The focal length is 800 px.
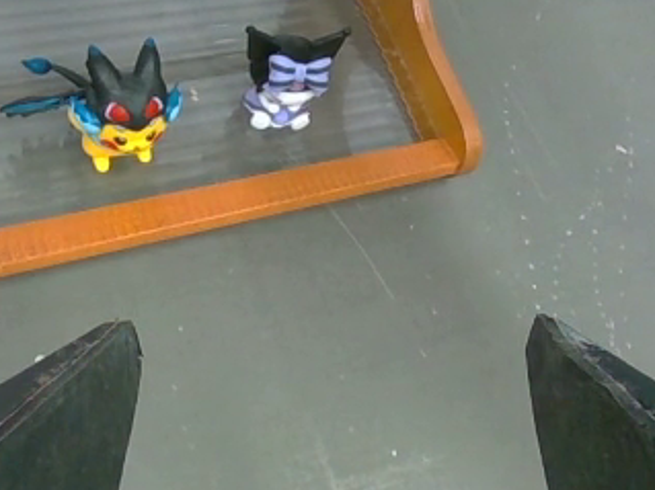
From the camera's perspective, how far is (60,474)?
10.8cm

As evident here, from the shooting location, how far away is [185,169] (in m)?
0.400

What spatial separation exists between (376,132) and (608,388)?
351 mm

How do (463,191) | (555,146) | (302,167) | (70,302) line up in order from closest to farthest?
(70,302)
(302,167)
(463,191)
(555,146)

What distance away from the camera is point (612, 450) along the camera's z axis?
103mm

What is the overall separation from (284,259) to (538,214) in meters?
0.160

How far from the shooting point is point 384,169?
0.423 m

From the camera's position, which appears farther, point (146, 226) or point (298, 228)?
point (298, 228)

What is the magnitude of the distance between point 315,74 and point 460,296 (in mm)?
144

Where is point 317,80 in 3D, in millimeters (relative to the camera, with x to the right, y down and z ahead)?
(-5, -76, 372)

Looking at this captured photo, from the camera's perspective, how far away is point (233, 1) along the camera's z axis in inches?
17.75

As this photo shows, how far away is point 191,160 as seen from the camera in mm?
402

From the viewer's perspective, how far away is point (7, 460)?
9.2cm

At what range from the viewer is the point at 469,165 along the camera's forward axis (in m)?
0.429

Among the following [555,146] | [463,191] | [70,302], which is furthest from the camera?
[555,146]

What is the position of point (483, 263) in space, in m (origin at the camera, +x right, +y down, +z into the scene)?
(0.086, 0.010, 0.441)

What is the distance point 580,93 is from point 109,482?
17.85 inches

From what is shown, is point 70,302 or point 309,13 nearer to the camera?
point 70,302

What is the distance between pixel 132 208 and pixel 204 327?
2.55 inches

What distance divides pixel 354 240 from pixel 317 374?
7.5 cm

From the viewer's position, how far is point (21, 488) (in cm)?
9.6

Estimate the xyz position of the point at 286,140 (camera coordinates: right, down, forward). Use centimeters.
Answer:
(-2.2, -5.6, 42.6)
